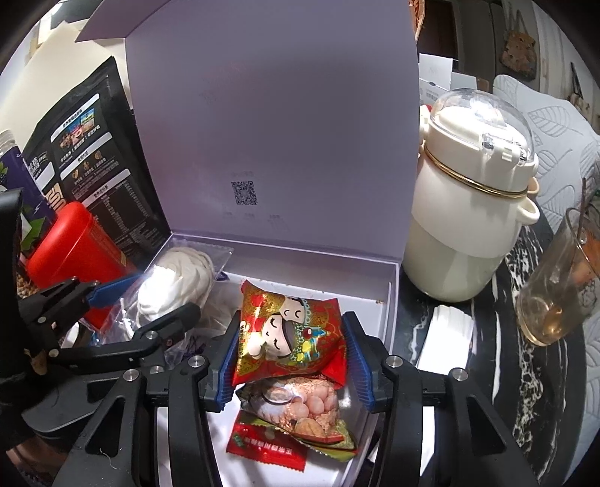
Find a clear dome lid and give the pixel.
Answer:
[513,120]

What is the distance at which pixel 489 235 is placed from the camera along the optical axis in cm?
10.1

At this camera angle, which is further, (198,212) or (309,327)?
(198,212)

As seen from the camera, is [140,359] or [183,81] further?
[183,81]

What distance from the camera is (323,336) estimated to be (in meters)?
0.096

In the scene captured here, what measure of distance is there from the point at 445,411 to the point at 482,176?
0.110m

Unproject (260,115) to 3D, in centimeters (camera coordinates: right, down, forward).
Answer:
(-2.0, -8.1, 11.4)

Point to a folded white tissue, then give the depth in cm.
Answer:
(445, 337), 13.5 cm

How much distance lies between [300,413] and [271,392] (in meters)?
0.018

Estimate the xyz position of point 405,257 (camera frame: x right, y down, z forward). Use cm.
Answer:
(8.9, 0.2, 17.2)

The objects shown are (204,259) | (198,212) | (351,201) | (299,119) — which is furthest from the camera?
(198,212)

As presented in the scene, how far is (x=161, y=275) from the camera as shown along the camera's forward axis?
13.8 cm

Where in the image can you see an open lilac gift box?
(390, 285)

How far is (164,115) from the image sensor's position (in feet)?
0.434

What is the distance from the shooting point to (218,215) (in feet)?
0.582

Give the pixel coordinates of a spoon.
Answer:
(582,209)

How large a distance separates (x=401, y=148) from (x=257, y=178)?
90 millimetres

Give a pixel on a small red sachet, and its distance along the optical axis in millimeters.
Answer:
[262, 445], 121 millimeters

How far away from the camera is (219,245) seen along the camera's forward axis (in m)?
0.197

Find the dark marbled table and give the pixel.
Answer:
(525, 375)

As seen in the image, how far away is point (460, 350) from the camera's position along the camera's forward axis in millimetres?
127

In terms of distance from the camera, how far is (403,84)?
0.255 ft

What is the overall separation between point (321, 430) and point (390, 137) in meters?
0.149
